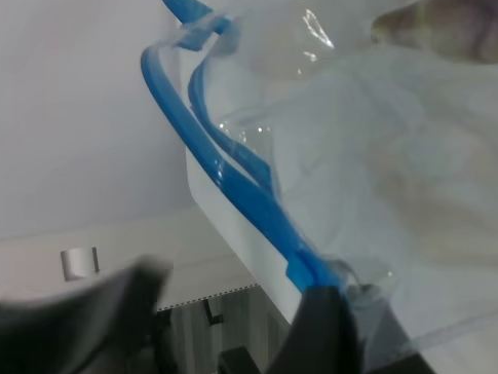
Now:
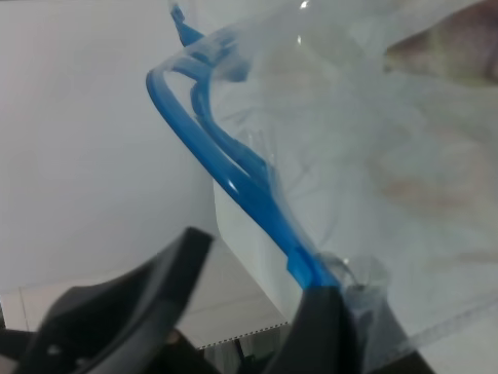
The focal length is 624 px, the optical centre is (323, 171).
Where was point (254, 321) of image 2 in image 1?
[223, 282]
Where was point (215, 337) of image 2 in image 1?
[184, 298]
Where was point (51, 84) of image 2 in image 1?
[16, 35]
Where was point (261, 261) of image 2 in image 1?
[234, 226]
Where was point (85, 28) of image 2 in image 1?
out of view
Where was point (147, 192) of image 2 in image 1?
[116, 151]
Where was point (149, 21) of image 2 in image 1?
out of view
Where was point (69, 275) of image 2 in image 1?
[34, 234]
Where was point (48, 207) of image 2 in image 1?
[12, 163]
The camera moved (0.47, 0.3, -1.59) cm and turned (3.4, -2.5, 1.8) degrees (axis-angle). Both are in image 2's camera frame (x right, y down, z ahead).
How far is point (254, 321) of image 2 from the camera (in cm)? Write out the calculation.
Match in image 1: (223, 282)
Lens distortion: small
With the camera's turn undone = (223, 282) rotated by (-3.4, 2.5, -1.8) degrees = (254, 323)
Parallax in y = 323 − 321 = 2 px, too small to triangulate
Estimated depth ≈ 157.2 cm
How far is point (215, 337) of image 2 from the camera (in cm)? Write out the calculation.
Match in image 1: (184, 298)
Lens distortion: small
With the camera's turn undone = (184, 298) rotated by (-3.4, 2.5, -1.8) degrees = (215, 340)
Parallax in y = 340 − 337 = 3 px, too small to triangulate
Estimated depth ≈ 154.4 cm
